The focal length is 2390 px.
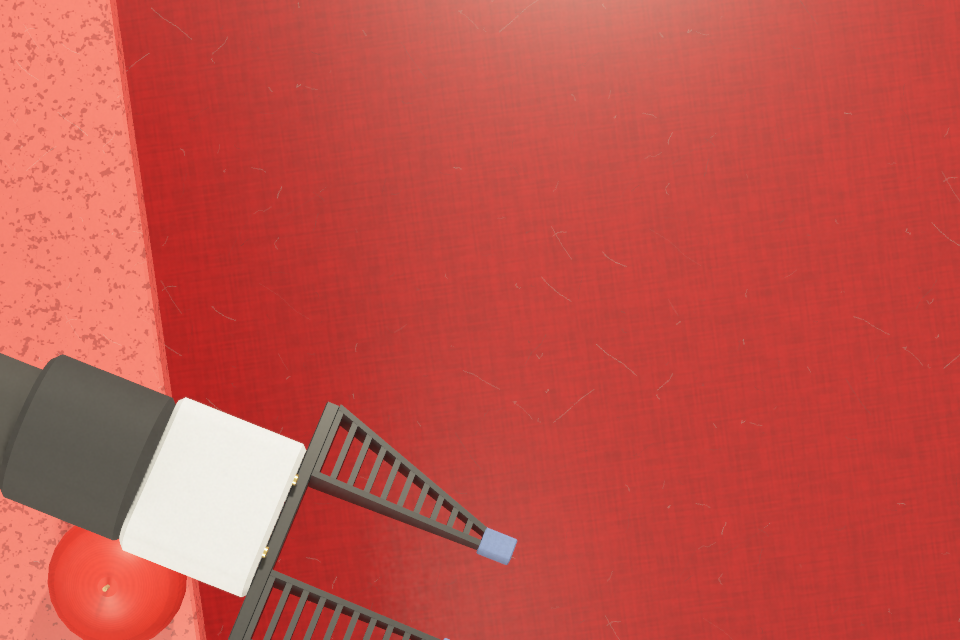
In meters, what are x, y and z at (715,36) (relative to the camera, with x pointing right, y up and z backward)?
(0.203, 0.245, -2.065)

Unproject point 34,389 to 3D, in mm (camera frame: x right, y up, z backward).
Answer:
(-185, -29, -992)

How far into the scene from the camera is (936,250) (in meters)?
2.068

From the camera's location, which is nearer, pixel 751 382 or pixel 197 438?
pixel 197 438

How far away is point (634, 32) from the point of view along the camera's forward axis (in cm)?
206.5

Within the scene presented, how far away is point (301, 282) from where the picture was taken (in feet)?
6.788

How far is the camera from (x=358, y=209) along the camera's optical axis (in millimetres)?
2068

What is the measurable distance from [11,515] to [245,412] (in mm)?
701

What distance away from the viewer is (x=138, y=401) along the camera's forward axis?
3.283 feet

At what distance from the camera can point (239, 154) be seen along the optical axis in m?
2.067

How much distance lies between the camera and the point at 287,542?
2.073 metres

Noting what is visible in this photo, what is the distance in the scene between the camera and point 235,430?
3.327 feet

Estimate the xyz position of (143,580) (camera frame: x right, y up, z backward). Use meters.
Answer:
(-0.184, -0.142, -1.307)

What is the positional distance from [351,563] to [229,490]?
1.078 m

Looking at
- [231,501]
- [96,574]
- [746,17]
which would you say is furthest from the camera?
[746,17]

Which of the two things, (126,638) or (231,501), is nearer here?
(231,501)

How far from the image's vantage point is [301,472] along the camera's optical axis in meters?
1.020

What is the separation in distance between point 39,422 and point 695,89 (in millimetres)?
1166

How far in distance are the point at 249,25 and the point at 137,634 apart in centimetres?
86.1

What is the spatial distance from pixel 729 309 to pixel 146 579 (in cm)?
87.2

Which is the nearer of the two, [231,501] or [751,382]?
[231,501]

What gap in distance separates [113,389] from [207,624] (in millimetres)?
1101

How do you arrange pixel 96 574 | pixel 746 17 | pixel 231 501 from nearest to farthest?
pixel 231 501 < pixel 96 574 < pixel 746 17
